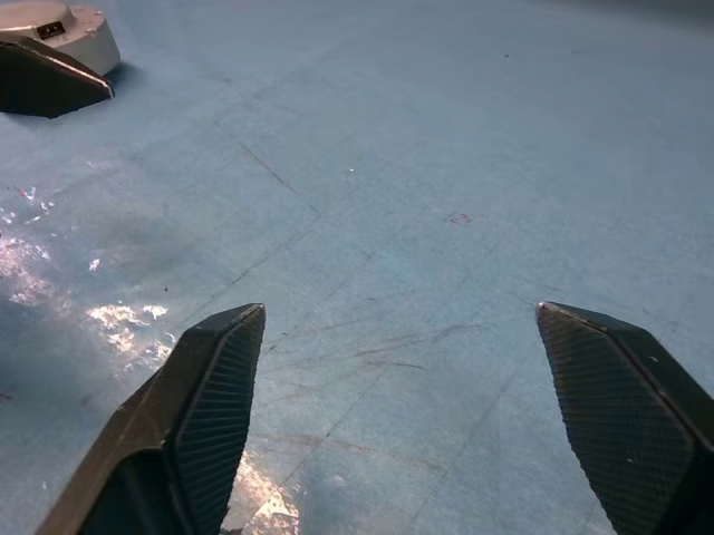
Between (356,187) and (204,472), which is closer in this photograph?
(204,472)

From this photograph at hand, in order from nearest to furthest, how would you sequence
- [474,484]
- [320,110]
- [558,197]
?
[474,484]
[558,197]
[320,110]

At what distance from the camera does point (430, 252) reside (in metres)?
0.20

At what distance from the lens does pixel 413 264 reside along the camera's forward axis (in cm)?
19.2

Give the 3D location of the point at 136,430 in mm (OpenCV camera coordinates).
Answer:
(-30, 23, 61)

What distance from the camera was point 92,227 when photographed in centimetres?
21.8

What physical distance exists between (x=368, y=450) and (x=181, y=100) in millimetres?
272

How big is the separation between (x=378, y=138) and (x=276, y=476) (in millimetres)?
194

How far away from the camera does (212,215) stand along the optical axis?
22.0 centimetres

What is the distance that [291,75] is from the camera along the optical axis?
31.9cm

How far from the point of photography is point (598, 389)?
7.8 centimetres

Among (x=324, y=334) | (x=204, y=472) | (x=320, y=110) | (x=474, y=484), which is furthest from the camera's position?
(x=320, y=110)

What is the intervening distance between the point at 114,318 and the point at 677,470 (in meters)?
0.18

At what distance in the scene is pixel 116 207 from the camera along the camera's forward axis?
228 millimetres

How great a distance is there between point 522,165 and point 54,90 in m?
0.22

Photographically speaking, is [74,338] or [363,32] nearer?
[74,338]

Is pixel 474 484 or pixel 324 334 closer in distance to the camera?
pixel 474 484

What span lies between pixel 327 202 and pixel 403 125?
0.276 ft

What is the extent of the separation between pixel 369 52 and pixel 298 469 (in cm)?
30.8

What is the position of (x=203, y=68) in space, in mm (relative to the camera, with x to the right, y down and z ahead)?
(-114, -155, 336)

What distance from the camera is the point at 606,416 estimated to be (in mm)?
76

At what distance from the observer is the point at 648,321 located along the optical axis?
6.61 inches

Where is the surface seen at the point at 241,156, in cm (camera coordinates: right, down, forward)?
(-6.4, -6.5, 25.4)
